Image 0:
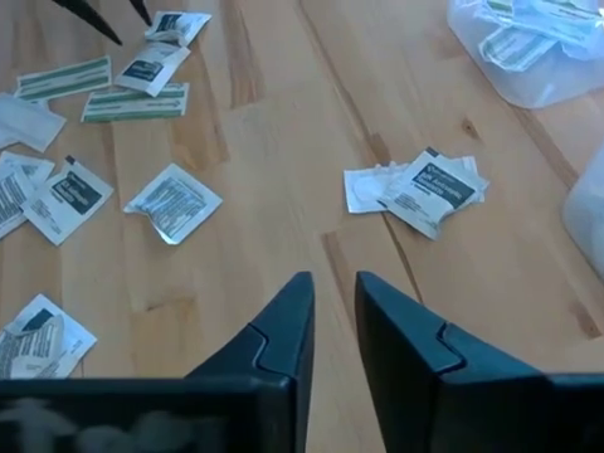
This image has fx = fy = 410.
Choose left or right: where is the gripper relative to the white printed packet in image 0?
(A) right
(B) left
(A) right
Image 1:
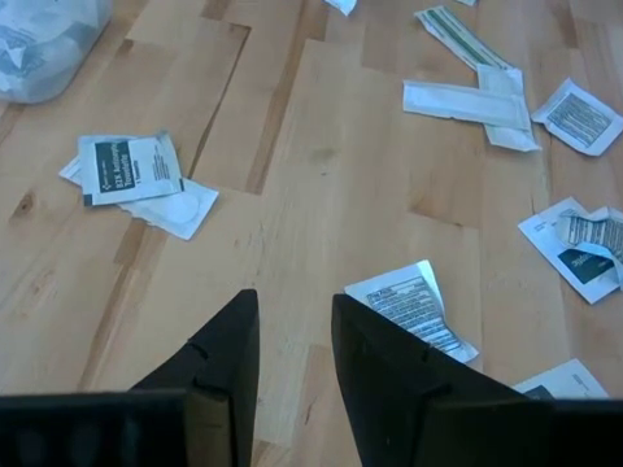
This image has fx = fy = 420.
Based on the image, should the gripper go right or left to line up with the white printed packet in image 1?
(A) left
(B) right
(B) right
